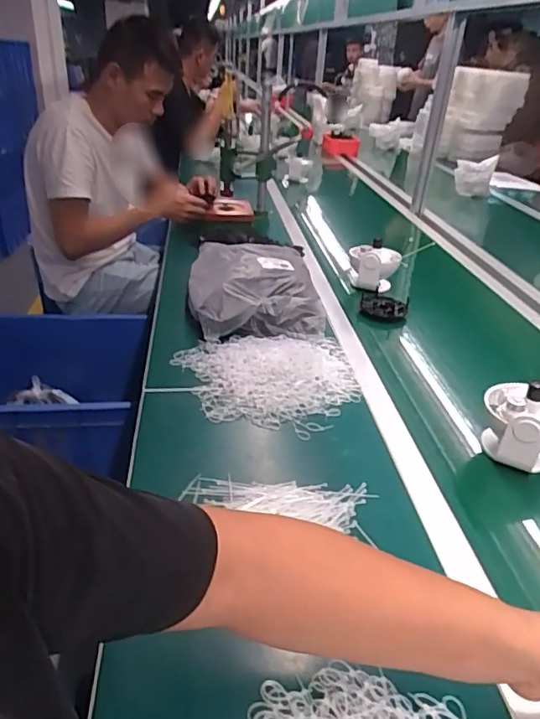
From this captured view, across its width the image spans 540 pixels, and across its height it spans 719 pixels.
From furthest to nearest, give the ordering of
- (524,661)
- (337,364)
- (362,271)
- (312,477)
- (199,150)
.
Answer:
(199,150) → (362,271) → (337,364) → (312,477) → (524,661)

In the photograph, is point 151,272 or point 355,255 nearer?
point 355,255

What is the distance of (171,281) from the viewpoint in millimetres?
1230

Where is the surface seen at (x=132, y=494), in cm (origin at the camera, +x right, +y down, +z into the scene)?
(-8.7, 8.6, 33.5)

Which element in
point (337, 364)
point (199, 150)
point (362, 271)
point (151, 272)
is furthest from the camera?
point (199, 150)

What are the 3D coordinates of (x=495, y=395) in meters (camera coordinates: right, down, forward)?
(0.323, 0.052, 0.756)

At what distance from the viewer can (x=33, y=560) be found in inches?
9.77

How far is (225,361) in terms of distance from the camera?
892 mm

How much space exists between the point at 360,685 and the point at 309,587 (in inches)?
5.44

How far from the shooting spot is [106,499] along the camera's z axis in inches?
12.18

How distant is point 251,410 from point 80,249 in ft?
2.768

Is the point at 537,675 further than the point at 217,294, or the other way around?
the point at 217,294

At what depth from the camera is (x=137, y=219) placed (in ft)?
4.460

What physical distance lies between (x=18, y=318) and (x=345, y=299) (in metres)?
0.840

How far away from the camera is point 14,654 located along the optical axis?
245mm

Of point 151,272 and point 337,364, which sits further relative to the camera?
point 151,272

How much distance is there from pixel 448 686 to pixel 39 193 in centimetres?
133.6

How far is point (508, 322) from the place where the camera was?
131.9 centimetres

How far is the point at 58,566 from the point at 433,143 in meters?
2.113

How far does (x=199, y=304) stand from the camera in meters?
0.995

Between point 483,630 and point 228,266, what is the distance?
880 mm

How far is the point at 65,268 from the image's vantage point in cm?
144.5

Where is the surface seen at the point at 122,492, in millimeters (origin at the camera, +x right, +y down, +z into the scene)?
(-93, 83, 330)
